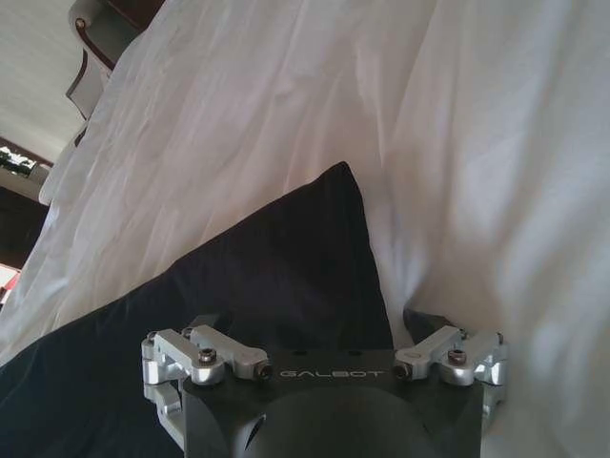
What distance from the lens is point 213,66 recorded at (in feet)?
1.759

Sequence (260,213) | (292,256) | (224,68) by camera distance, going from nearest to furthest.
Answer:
(292,256) < (260,213) < (224,68)

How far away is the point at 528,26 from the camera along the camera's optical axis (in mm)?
172

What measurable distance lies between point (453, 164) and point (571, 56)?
0.203ft

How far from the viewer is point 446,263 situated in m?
0.169

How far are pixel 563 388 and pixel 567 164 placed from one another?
0.081 meters

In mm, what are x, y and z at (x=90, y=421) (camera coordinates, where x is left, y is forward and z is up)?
(178, 313, -160)

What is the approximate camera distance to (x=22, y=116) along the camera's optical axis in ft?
11.951

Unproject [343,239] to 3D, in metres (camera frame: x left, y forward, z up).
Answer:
(-0.025, 0.214, -0.004)

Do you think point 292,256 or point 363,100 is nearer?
point 292,256

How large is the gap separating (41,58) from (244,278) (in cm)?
406.9

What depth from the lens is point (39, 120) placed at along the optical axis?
12.123 feet

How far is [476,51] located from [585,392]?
6.38 inches

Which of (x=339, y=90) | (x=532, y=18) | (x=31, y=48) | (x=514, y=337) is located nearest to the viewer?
(x=514, y=337)

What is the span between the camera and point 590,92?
145 millimetres

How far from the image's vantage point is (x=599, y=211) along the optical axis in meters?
0.130

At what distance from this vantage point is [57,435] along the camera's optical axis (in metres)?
0.328

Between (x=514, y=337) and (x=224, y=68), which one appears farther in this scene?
(x=224, y=68)

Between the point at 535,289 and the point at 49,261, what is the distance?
0.772 meters

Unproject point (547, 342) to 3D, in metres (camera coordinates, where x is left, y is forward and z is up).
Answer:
(-0.085, 0.128, -0.038)

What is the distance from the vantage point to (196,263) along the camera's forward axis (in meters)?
0.301

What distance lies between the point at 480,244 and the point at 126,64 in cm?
139.5
